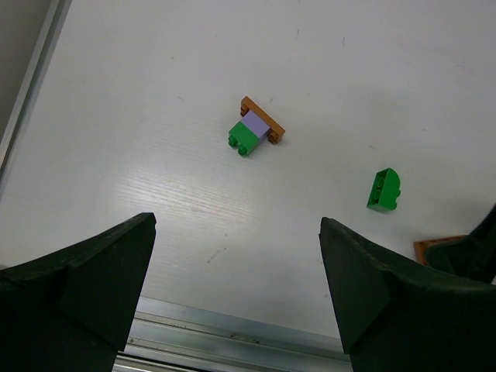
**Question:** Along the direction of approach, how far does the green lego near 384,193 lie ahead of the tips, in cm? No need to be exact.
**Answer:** 14 cm

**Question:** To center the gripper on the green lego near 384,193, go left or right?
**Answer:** Right

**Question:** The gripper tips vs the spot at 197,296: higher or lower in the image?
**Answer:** Higher

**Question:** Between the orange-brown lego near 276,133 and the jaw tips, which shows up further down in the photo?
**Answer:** The jaw tips

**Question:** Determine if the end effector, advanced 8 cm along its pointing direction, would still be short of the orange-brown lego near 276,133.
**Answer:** Yes

